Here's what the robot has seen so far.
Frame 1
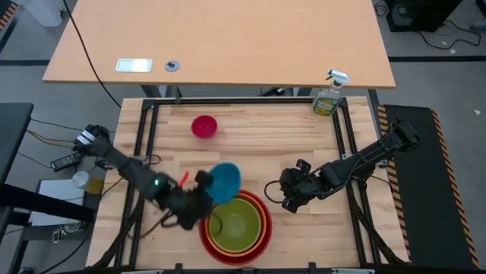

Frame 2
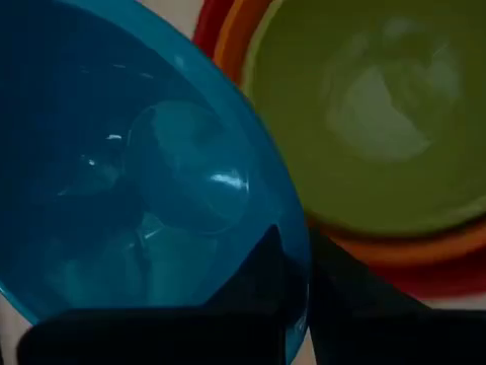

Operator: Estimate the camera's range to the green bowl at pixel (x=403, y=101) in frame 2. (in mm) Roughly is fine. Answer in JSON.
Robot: {"value_mm": 210}
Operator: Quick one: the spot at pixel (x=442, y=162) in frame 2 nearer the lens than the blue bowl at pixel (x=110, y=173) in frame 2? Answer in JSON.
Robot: {"value": false}
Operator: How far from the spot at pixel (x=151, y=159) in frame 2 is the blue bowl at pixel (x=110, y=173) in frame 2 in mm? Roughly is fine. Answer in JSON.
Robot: {"value_mm": 26}
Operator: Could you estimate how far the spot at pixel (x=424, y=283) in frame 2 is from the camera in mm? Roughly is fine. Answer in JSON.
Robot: {"value_mm": 157}
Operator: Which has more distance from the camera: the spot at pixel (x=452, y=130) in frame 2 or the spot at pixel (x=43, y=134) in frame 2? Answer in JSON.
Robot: {"value": "spot at pixel (x=452, y=130) in frame 2"}
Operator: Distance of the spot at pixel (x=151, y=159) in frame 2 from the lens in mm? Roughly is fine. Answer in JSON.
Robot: {"value_mm": 152}
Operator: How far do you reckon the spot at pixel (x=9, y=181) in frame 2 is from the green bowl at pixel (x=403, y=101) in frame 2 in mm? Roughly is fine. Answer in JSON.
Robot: {"value_mm": 225}
